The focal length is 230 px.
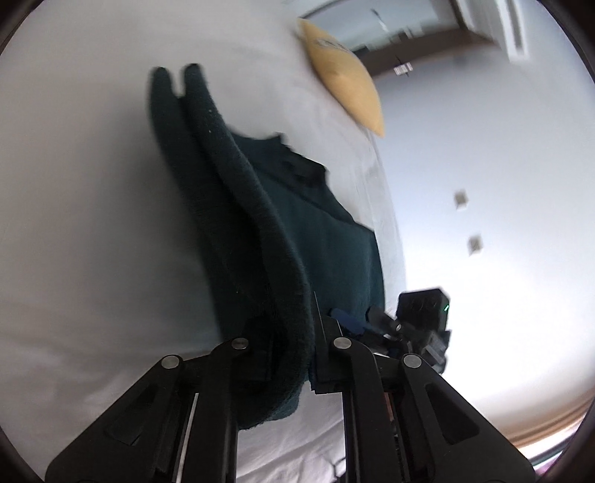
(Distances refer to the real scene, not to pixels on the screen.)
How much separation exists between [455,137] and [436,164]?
0.33 metres

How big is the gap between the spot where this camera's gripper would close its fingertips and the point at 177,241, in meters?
0.11

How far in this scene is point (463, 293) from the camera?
49.39 inches

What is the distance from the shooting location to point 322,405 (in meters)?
0.26

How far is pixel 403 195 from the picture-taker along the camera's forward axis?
5.318 ft

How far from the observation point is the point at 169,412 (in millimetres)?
44

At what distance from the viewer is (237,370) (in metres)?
0.07

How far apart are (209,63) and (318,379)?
358mm

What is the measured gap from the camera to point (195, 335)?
6.45 inches

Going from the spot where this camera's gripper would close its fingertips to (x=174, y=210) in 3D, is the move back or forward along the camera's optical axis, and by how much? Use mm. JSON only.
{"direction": "forward", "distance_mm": 43}

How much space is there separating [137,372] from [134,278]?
0.07 meters

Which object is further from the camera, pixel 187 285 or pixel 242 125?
pixel 242 125

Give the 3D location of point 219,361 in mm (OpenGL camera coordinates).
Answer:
(-24, -39, -67)

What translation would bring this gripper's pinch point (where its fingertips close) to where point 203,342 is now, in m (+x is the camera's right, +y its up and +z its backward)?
(-0.073, -0.046, -0.038)

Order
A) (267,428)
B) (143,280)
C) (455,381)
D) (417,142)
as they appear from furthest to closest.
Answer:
(417,142) → (455,381) → (267,428) → (143,280)

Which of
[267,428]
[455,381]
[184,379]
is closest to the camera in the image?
[184,379]

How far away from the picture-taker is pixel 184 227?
7.04 inches

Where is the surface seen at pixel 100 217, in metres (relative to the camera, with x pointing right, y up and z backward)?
(-0.138, 0.019, -0.122)

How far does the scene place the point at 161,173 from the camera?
0.17m

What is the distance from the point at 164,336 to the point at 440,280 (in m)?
1.69

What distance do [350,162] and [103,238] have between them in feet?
1.81

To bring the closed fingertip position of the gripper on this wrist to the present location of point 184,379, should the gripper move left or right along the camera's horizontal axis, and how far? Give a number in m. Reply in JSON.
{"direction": "left", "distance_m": 0.035}

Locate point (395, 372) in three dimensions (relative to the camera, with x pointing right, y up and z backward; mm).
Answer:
(35, -44, -65)

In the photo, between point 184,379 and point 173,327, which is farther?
point 173,327

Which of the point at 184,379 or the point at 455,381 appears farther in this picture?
the point at 455,381

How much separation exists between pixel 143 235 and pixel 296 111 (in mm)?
360

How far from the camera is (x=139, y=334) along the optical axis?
0.13 m
